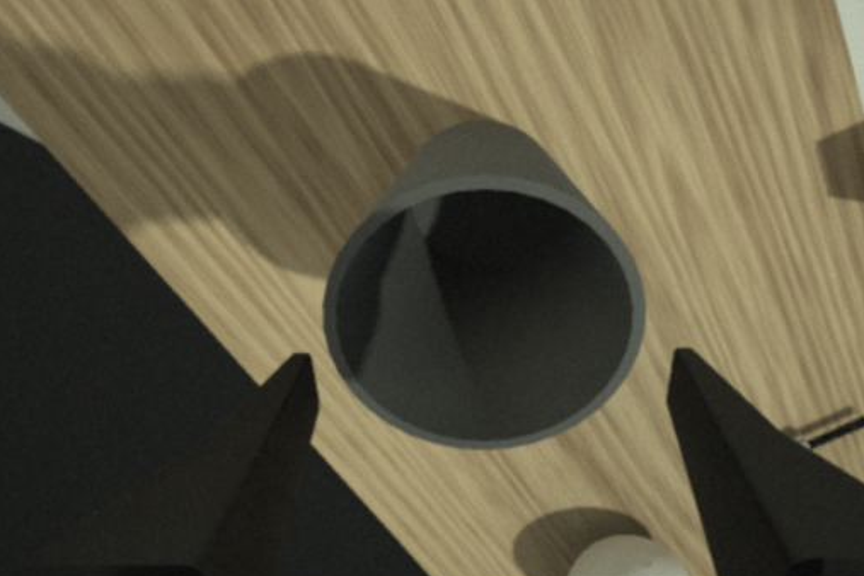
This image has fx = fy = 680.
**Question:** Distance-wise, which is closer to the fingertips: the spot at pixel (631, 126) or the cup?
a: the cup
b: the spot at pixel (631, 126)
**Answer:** a: the cup

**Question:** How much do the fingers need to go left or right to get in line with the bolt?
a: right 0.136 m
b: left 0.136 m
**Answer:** a: right 0.136 m

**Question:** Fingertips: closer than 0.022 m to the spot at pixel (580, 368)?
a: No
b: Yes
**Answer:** a: No

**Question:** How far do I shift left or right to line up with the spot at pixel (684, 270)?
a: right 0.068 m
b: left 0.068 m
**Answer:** a: right 0.068 m

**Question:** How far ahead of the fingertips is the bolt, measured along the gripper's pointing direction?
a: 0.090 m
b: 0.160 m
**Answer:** a: 0.090 m

